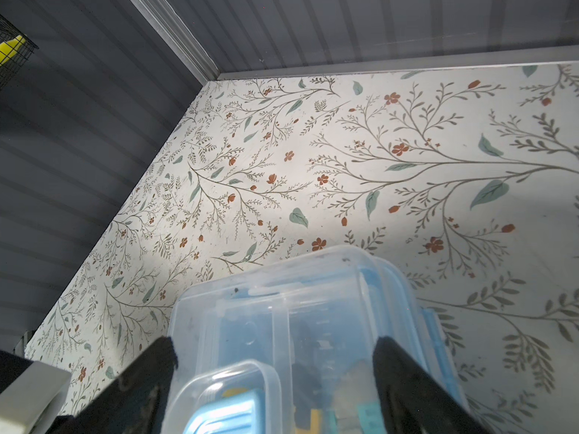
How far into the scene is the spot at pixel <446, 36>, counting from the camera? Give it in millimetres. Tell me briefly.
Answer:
About 311 millimetres from the camera.
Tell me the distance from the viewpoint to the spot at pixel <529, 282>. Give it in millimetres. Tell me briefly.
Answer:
Around 189 millimetres.
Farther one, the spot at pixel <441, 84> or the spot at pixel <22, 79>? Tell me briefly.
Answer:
I think the spot at pixel <22, 79>.
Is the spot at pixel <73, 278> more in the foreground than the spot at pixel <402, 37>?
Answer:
no
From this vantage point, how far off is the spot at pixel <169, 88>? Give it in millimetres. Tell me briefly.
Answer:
It's 607 millimetres away.
